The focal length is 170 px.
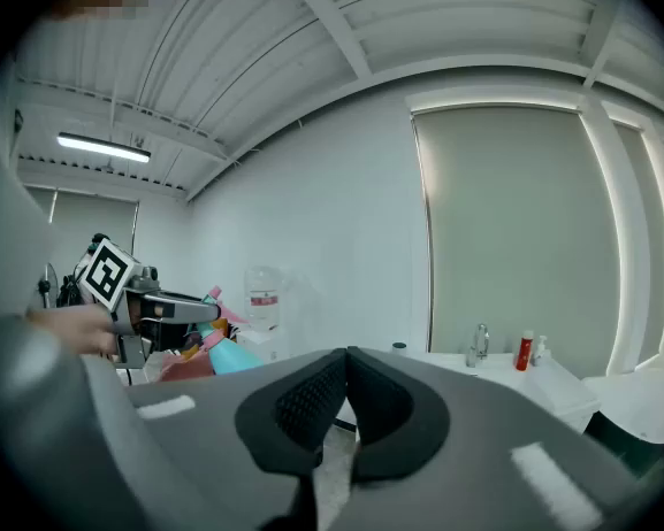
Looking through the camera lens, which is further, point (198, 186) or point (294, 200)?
point (198, 186)

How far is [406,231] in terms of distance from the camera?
928 millimetres

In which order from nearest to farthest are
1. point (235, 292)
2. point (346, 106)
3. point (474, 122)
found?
point (474, 122), point (346, 106), point (235, 292)

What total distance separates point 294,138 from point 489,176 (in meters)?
1.61

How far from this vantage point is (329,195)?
3.886 ft

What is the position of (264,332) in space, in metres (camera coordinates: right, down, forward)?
(-0.485, 0.476, 1.162)

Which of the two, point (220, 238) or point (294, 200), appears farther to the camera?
point (220, 238)

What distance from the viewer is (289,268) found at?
4.479 feet

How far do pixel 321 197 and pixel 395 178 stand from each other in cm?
53.5

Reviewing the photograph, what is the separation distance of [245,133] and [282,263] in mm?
1537

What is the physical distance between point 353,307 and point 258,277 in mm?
658

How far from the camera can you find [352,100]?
1.09 metres

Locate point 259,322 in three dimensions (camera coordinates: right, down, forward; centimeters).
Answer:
(-51.0, 39.8, 115.4)

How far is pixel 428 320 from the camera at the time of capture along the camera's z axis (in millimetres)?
877

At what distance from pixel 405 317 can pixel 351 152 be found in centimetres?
116.6

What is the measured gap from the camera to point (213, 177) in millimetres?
2098

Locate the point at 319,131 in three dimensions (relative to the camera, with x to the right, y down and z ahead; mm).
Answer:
(-125, -1127, 1247)

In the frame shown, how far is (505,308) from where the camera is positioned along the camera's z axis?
73.9cm

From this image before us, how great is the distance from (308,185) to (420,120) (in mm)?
991

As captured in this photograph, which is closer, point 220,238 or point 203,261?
point 220,238

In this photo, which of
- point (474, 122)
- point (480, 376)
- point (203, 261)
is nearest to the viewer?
point (480, 376)

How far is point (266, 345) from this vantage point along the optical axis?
1.09 metres

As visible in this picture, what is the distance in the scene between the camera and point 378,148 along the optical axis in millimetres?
1004
